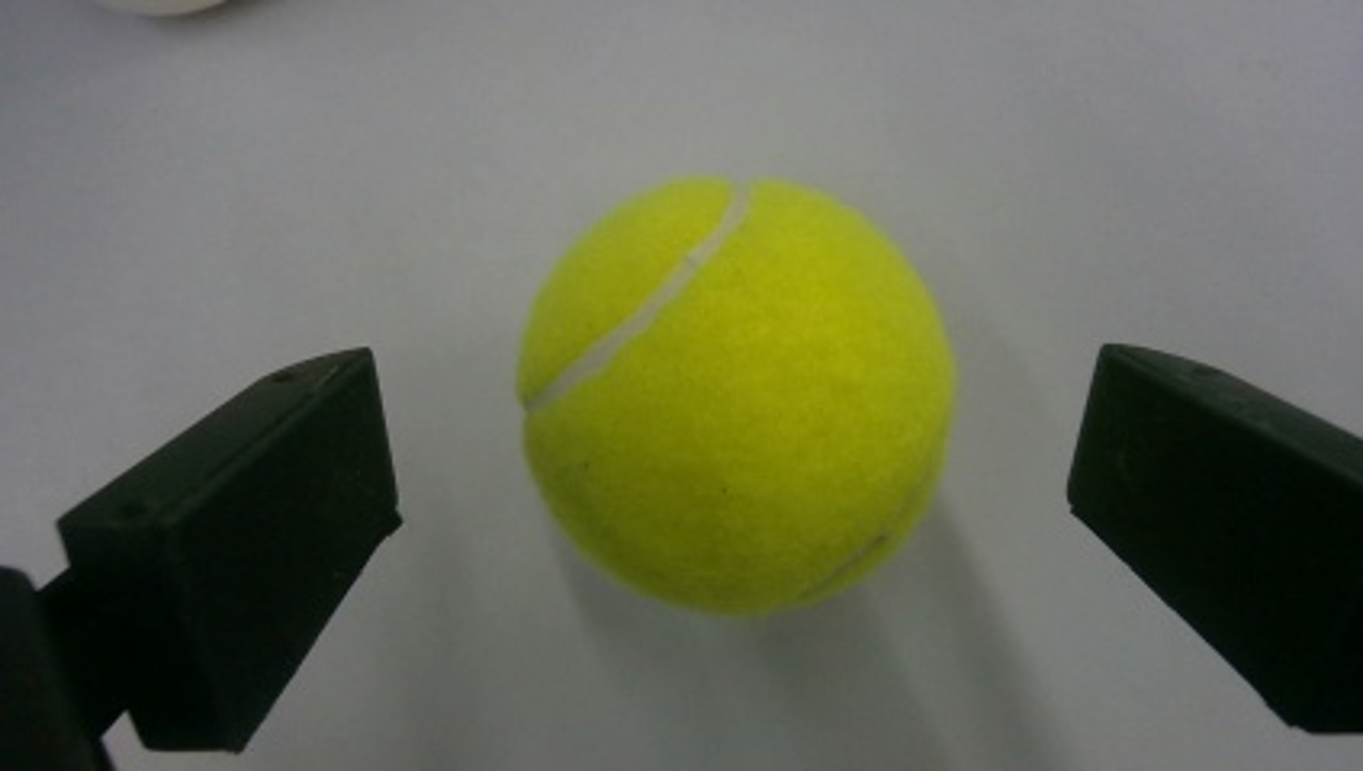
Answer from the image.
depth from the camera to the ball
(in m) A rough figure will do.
Around 0.08 m.
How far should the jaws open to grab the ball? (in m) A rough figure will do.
Approximately 0.06 m.
